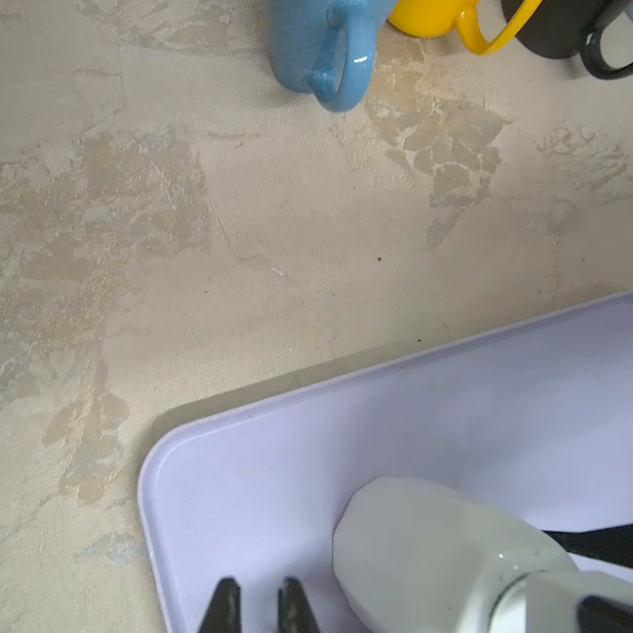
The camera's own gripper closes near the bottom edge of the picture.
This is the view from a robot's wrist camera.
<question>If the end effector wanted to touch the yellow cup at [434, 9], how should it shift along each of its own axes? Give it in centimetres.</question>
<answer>10.9 to the right / 14.9 up / 28.7 forward</answer>
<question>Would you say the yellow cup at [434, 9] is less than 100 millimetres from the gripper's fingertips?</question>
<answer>no</answer>
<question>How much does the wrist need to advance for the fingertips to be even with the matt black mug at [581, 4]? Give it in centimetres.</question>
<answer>30.3</answer>
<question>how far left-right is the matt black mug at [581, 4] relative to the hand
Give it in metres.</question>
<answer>0.214 to the right</answer>
